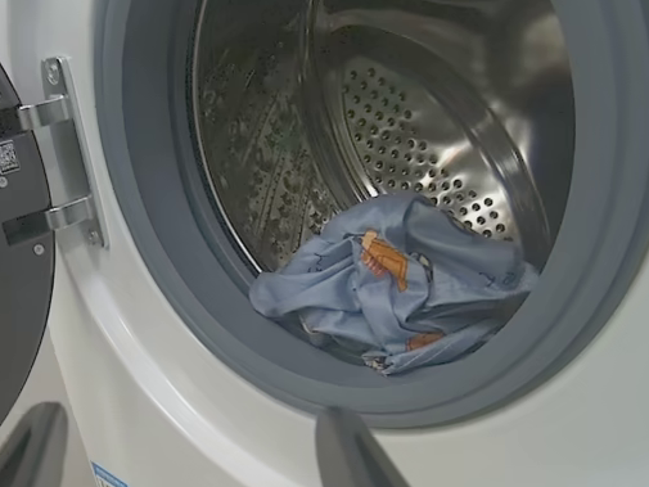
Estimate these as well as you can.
* **closer: the spot at (x=198, y=210) or the drum at (x=406, y=77):** The spot at (x=198, y=210)
* **the spot at (x=68, y=125) camera range:** 0.462 metres
* **the spot at (x=89, y=360) camera range:** 0.537 metres
* **the spot at (x=52, y=165) depth estimate:** 0.458 metres
* **the spot at (x=293, y=179) camera depth:** 0.733 metres
